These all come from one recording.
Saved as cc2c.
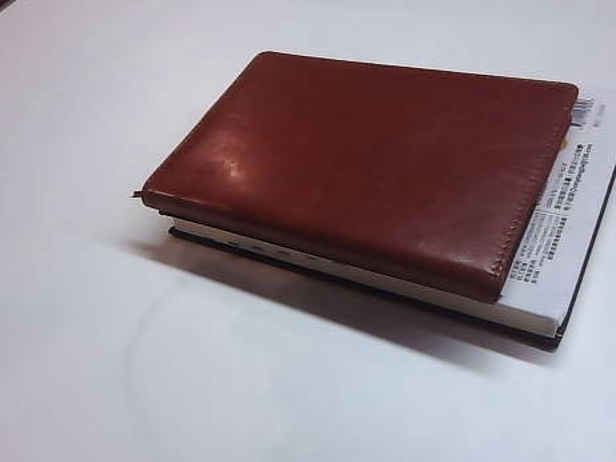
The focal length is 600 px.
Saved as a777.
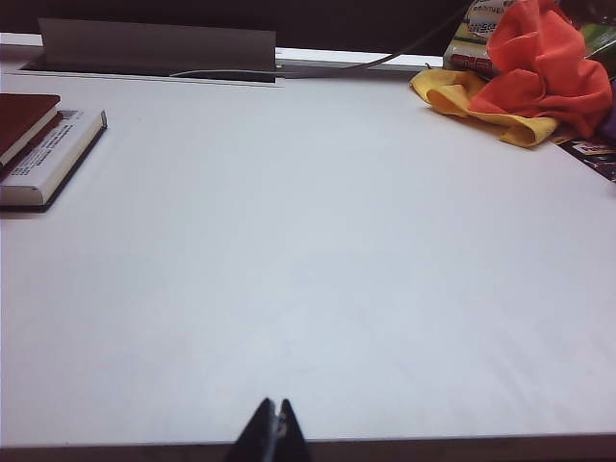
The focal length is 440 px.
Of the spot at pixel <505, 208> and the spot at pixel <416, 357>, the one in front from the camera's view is the spot at pixel <416, 357>.
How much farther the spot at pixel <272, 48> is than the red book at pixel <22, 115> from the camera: 0.33m.
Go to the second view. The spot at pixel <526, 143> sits 0.53m from the camera.
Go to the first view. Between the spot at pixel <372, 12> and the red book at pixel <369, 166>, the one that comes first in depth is the red book at pixel <369, 166>.
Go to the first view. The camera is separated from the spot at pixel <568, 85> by 0.35m.
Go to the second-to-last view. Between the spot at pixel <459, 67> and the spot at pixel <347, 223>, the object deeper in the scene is the spot at pixel <459, 67>.
